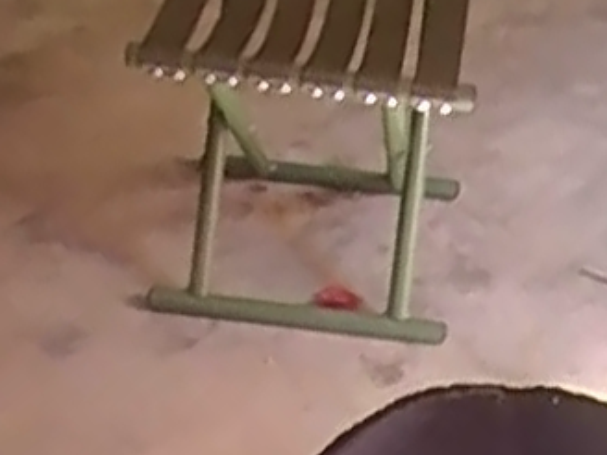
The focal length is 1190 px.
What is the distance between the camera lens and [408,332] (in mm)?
1244

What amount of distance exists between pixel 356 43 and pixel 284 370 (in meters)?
0.34

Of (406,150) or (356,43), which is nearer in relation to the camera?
(356,43)

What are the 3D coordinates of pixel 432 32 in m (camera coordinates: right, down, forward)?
(0.132, -0.200, 1.224)

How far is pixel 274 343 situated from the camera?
1.26m

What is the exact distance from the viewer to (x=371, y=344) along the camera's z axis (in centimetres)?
124.3

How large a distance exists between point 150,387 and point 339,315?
8.28 inches

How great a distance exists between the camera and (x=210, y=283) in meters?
1.35

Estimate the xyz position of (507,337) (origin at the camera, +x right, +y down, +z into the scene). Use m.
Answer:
(0.224, 0.121, 1.292)

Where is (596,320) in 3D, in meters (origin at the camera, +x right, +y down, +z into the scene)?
(0.325, 0.103, 1.301)

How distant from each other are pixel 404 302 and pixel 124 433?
1.063 ft

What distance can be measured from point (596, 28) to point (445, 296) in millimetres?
682

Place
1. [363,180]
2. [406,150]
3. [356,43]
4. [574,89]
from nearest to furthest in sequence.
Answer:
[356,43] < [406,150] < [363,180] < [574,89]

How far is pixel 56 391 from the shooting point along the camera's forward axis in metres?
1.24

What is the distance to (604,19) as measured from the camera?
6.068 feet

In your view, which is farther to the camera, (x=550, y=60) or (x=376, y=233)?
(x=550, y=60)

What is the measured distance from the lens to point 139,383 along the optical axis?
4.068 ft

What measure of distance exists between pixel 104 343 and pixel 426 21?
0.48 m

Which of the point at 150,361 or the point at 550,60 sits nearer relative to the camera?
the point at 150,361

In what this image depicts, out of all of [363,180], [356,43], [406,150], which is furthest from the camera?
[363,180]

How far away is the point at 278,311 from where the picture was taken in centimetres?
128.5

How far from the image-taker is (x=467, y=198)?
1494 millimetres

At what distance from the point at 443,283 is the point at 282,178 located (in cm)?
26.8
